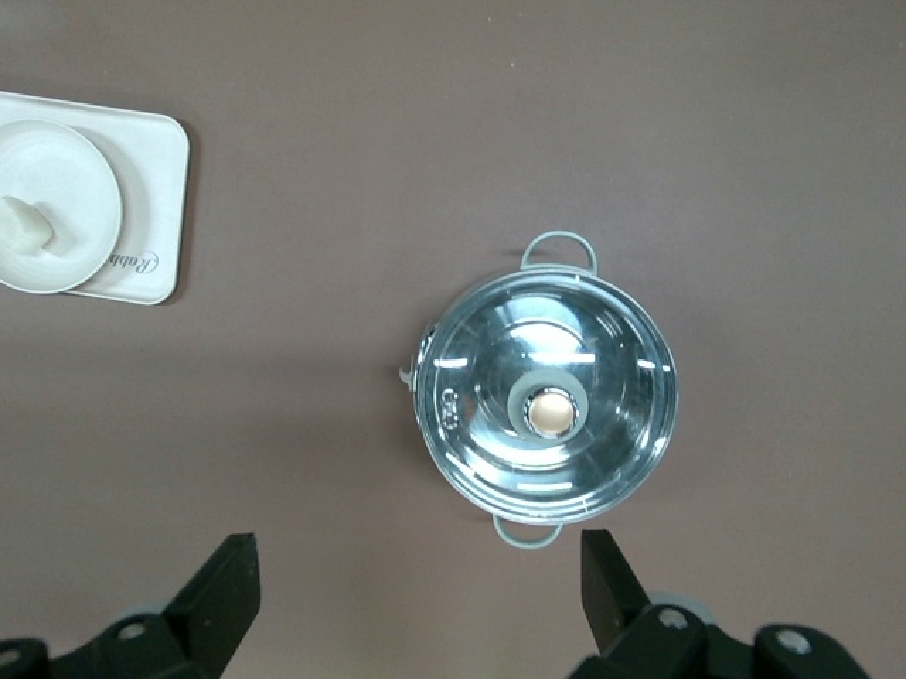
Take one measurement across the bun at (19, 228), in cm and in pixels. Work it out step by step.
Real size: about 5.1 cm
Edges: (10, 247), (31, 207)
Size in the image = sqrt((31 - 10)^2 + (247 - 207)^2) = 45 px
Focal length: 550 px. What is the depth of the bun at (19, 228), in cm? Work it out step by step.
Depth = focal length * real size / size in the image = 550 * 5.1 / 45 = 62.3 cm
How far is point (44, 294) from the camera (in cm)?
66.2
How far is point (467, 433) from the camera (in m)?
0.532
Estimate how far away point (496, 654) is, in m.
0.675
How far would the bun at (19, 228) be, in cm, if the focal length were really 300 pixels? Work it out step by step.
Depth = focal length * real size / size in the image = 300 * 5.1 / 45 = 34.0 cm
